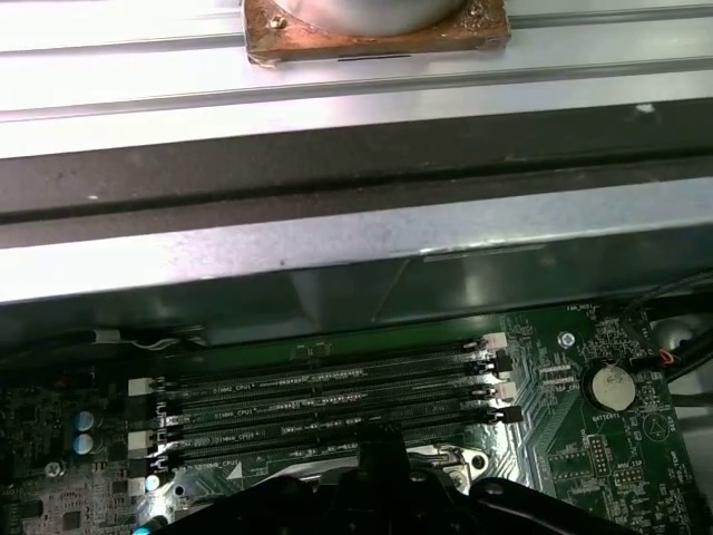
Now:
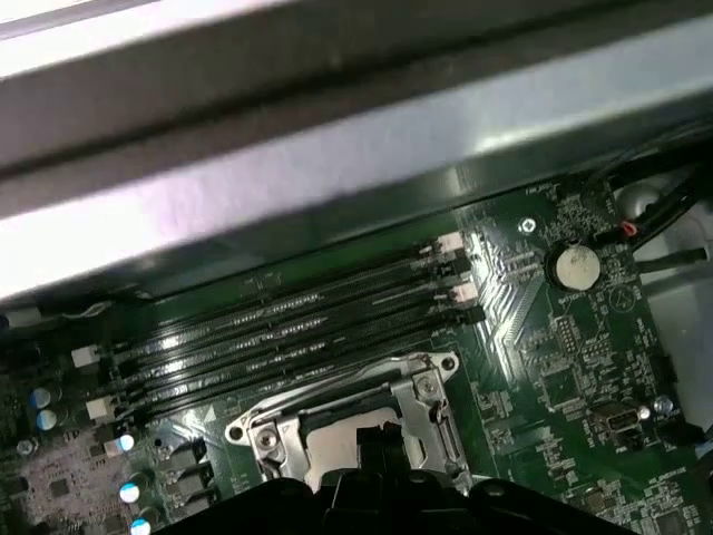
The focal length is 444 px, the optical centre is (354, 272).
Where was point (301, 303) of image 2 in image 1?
[345, 376]
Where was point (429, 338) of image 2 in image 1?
[462, 432]
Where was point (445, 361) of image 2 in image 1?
[475, 459]
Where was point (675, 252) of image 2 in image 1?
[708, 392]
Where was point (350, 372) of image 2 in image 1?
hidden
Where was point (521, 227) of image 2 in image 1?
[561, 340]
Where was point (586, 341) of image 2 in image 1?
[618, 465]
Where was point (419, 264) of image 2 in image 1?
[462, 358]
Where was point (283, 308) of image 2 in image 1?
[328, 377]
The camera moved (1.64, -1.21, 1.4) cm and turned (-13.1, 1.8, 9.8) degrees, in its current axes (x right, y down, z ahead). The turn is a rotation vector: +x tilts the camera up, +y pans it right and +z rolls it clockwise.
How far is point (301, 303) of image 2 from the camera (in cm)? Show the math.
In image 1: (345, 376)
Lens distortion: small
With the camera's turn undone = (345, 376) rotated by (13.1, -1.8, -9.8) degrees = (340, 274)
Disparity in x = 340 - 301 = 39 px
Pixels from centre = 340 - 354 = -14 px
Depth = (focal length * move right - pixels from centre * move ahead) / disparity = (444 * 1.64 - (-14) * 1.4) / 39 = (728.16 - (-19.6)) / 39 = 747.76 / 39 = 19.2 cm
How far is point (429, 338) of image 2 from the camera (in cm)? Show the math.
In image 1: (462, 432)
Lens distortion: small
With the camera's turn undone = (462, 432) rotated by (13.1, -1.8, -9.8) degrees = (458, 306)
Disparity in y = 306 - 338 = -32 px
Pixels from centre = 306 - 272 = 34 px
Depth = (focal length * move down - pixels from centre * move ahead) / disparity = (444 * (-1.21) - 34 * 1.4) / (-32) = (-537.24 - 47.6) / (-32) = -584.84 / (-32) = 18.3 cm
